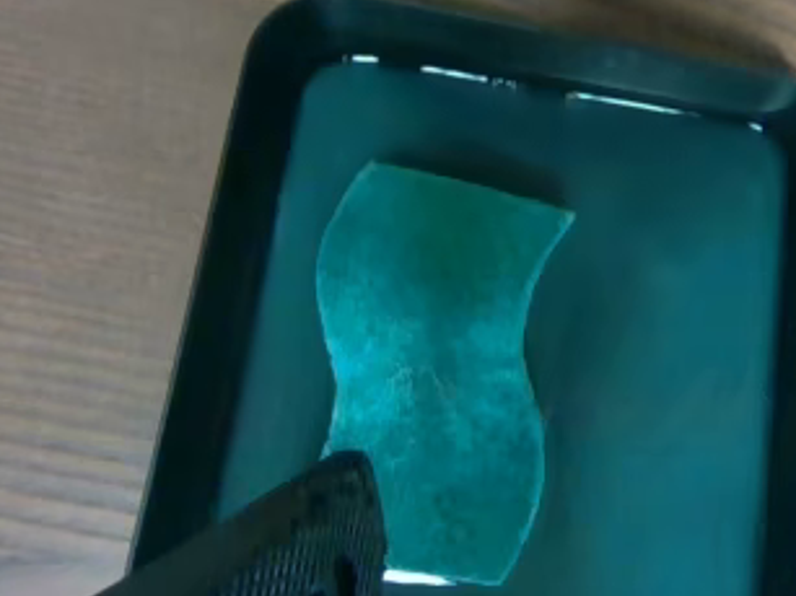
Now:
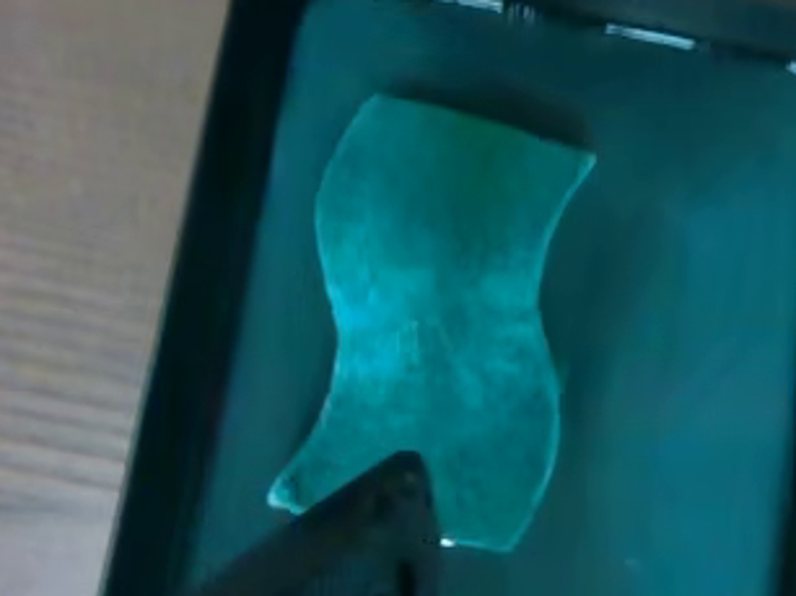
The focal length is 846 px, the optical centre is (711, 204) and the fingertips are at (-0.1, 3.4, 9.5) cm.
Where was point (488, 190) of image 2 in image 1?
[475, 247]
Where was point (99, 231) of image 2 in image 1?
[115, 295]
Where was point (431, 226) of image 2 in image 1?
[423, 281]
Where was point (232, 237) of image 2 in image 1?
[238, 297]
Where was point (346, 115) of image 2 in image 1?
[343, 182]
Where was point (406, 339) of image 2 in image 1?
[400, 385]
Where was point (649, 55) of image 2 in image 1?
[623, 120]
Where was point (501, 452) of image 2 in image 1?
[490, 491]
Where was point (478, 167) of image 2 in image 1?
[465, 226]
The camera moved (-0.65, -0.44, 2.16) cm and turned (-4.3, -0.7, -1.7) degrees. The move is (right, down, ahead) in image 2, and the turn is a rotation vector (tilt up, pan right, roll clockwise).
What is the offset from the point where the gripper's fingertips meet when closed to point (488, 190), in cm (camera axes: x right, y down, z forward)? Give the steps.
In image 1: (475, 247)
Lens distortion: small
Without the rotation = (475, 247) rotated by (4.3, 0.7, 1.7) degrees = (486, 177)
Parallax in y = 177 - 190 = -13 px
Pixels from centre = 177 - 204 = -27 px
Depth = (focal length * move down - pixels from centre * move ahead) / parallax = (846 * (-0.44) - (-27) * 2.16) / (-13) = (-372.24 - (-58.32)) / (-13) = -313.92 / (-13) = 24.1 cm
Right of the camera = (x - centre x) * depth / focal length = (488 - 711) * 24.1 / 846 = -6.4 cm
Down from the camera = (y - centre y) * depth / focal length = (190 - 204) * 24.1 / 846 = -0.4 cm
From the fingertips = (right, down, depth) - fingertips = (-6.4, -0.4, 24.1) - (-0.1, 3.4, 9.5) = (-6.3, -3.8, 14.6) cm
Between the fingers? no
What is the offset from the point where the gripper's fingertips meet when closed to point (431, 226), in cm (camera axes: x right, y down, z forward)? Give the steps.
In image 1: (423, 281)
Lens distortion: small
Without the rotation = (423, 281) rotated by (4.3, 0.7, 1.7) degrees = (434, 209)
Parallax in y = 209 - 226 = -17 px
Pixels from centre = 209 - 204 = 5 px
Depth = (focal length * move down - pixels from centre * move ahead) / parallax = (846 * (-0.44) - 5 * 2.16) / (-17) = (-372.24 - 10.8) / (-17) = -383.04 / (-17) = 22.5 cm
Right of the camera = (x - centre x) * depth / focal length = (431 - 711) * 22.5 / 846 = -7.4 cm
Down from the camera = (y - centre y) * depth / focal length = (226 - 204) * 22.5 / 846 = 0.6 cm
From the fingertips = (right, down, depth) - fingertips = (-7.4, 0.6, 22.5) - (-0.1, 3.4, 9.5) = (-7.3, -2.8, 13.0) cm
Between the fingers? no
